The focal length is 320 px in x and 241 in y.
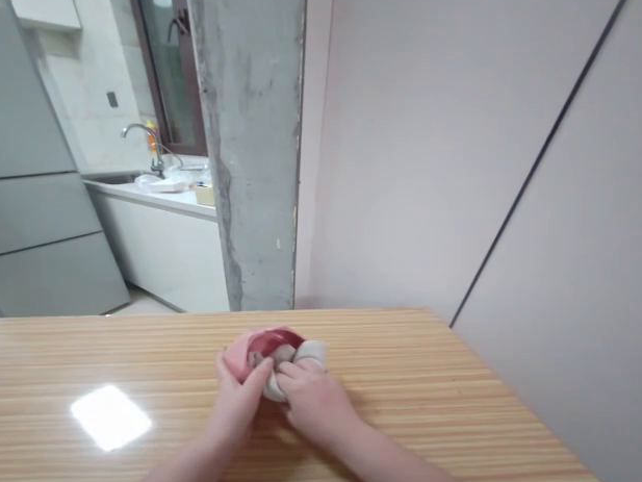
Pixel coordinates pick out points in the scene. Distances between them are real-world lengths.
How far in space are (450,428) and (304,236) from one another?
546mm

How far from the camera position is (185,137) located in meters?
2.000

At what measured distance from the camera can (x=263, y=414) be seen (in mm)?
346

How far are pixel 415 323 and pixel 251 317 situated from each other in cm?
30.3

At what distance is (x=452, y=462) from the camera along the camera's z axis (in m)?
0.316

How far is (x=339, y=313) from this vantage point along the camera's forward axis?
23.83 inches

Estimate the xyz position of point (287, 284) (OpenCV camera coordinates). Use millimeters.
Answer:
(-86, 146, 804)

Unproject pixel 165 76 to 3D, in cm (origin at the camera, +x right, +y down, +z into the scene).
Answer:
(-85.5, -115.0, 189.7)

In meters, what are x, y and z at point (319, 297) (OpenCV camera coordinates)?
(-0.005, 0.189, 0.792)

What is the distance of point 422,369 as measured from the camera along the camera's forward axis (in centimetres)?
47.5

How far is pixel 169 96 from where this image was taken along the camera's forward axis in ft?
6.392

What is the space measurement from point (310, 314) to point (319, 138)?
44.7cm

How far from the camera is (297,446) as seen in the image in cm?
30.8

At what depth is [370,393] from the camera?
39.9 centimetres

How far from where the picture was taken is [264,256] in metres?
0.821
